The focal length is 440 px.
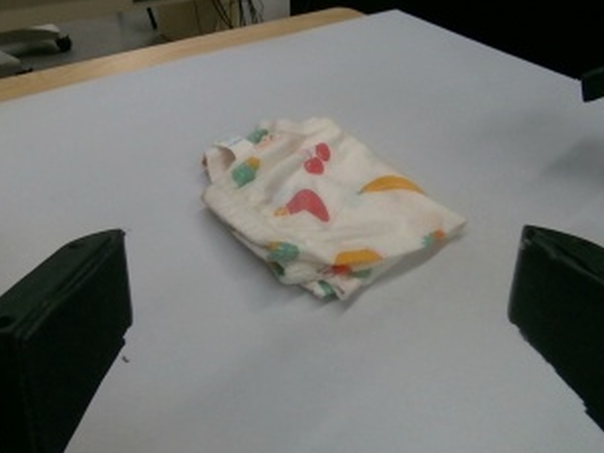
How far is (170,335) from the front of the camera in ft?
0.737

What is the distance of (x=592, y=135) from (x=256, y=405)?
406mm

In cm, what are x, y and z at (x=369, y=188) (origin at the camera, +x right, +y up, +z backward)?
(4.7, 2.7, -31.6)

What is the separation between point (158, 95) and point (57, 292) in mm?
376

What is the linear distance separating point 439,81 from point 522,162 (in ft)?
0.494

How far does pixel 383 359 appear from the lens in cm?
22.9

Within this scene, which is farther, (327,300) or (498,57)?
(498,57)

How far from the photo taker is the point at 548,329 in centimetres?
8.5

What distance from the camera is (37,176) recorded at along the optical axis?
303 mm

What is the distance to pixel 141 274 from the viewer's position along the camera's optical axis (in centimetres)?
25.1

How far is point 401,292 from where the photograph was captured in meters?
0.264

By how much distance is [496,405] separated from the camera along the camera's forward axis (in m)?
0.219

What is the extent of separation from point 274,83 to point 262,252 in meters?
0.258

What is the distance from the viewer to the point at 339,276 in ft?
0.823

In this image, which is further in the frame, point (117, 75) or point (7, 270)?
point (117, 75)

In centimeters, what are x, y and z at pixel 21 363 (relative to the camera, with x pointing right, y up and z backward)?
(-3.9, -1.9, -5.7)

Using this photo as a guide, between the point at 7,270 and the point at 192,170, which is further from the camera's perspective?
the point at 192,170

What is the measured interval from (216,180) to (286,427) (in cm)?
17.3

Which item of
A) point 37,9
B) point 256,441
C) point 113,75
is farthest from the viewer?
point 37,9

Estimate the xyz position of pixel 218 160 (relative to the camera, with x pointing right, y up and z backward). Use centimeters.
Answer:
(-6.1, 4.8, -31.4)

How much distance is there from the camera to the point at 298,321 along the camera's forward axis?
24.1 cm

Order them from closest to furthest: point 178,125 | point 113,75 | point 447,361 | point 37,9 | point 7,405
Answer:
1. point 7,405
2. point 447,361
3. point 178,125
4. point 113,75
5. point 37,9

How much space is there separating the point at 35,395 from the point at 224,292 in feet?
0.620
